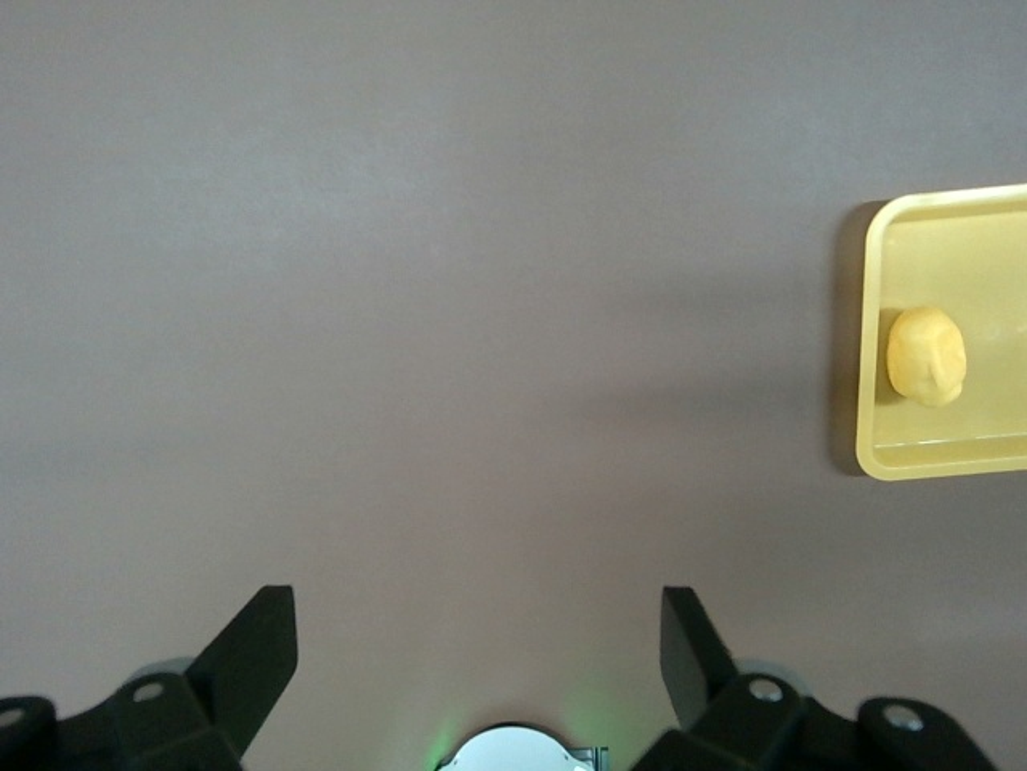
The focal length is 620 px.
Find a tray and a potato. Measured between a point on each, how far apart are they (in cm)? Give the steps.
Tray: at (949, 458), depth ≈ 59.3 cm
Potato: at (925, 355), depth ≈ 54.5 cm
Difference across the image ≈ 11.0 cm
Depth difference = 59.3 − 54.5 = 4.8 cm
Total distance = √(difference across the image² + depth difference²) = √(11.0² + 4.8²) = 12.0 cm
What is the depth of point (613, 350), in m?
0.586
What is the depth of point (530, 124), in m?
0.540
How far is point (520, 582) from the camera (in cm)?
64.5
